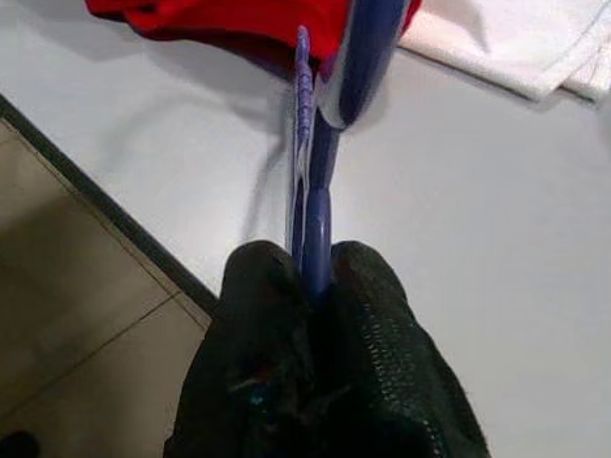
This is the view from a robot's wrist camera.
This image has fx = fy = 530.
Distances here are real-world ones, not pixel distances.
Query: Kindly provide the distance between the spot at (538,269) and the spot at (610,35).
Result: Around 206 millimeters, point to point.
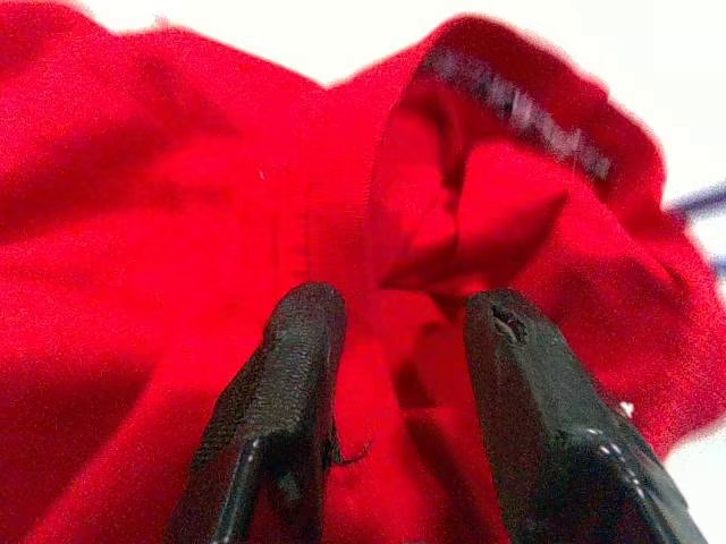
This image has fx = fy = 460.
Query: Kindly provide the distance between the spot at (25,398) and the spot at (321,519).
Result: Around 60 millimeters, point to point.
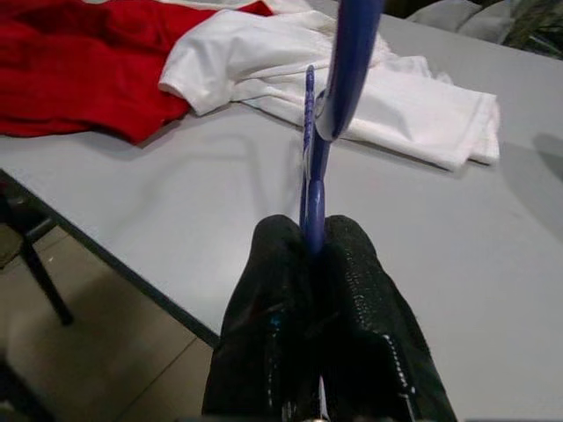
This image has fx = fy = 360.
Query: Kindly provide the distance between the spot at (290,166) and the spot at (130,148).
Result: Around 112 millimeters, point to point.
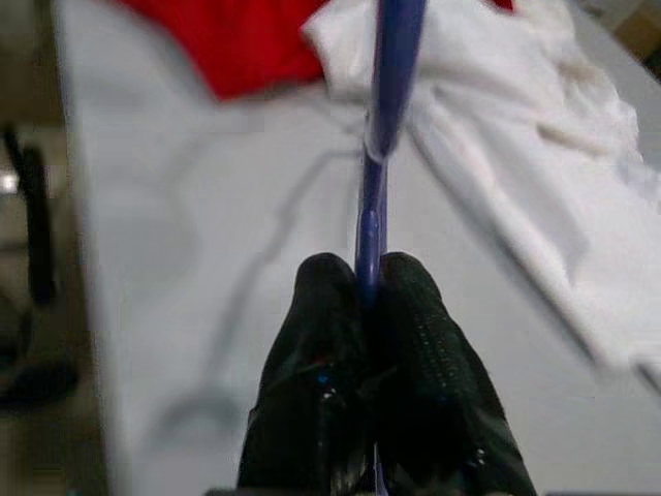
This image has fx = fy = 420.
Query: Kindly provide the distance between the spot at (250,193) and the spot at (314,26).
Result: Around 108 millimeters, point to point.
